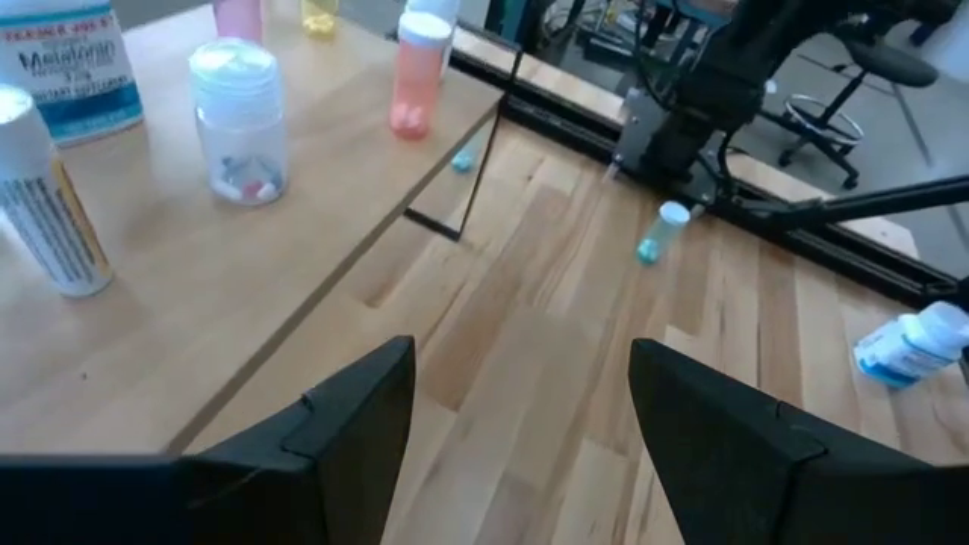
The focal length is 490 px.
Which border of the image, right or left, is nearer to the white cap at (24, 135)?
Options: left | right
left
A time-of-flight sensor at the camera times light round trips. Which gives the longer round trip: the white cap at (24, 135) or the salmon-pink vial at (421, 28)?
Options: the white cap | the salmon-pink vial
the salmon-pink vial
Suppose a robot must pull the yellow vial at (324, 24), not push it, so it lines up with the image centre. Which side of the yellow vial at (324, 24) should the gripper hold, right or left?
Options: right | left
right
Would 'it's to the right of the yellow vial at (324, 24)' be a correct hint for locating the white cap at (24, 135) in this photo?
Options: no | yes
no
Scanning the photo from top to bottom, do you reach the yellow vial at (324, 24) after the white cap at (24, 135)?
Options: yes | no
no
